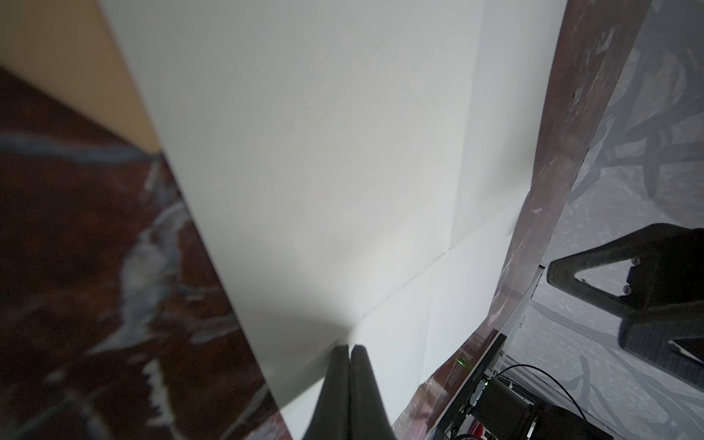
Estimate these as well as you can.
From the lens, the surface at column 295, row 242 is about 0.063 m away.
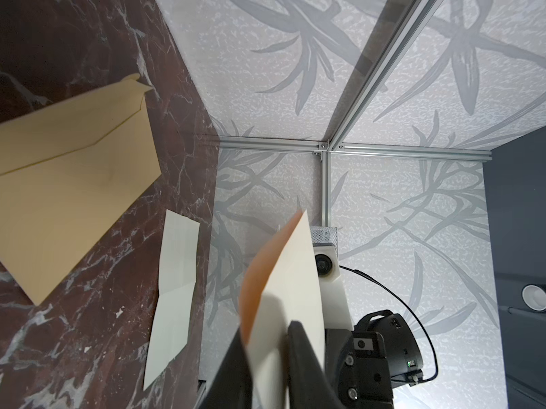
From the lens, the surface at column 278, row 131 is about 0.763 m away.
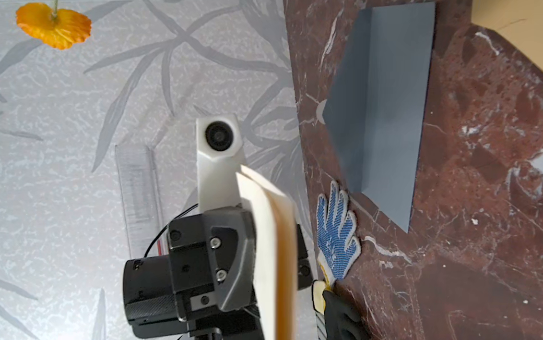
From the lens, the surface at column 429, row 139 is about 0.307 m away.
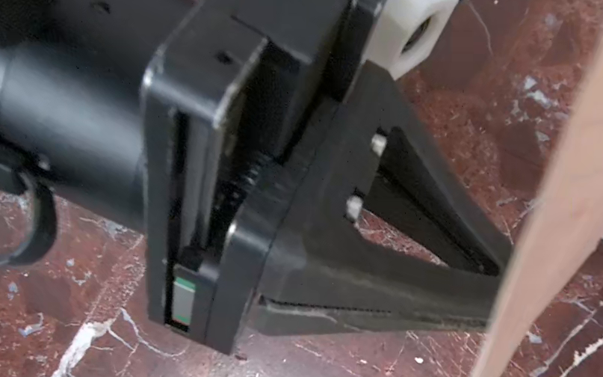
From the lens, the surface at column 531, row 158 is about 0.219 m away.
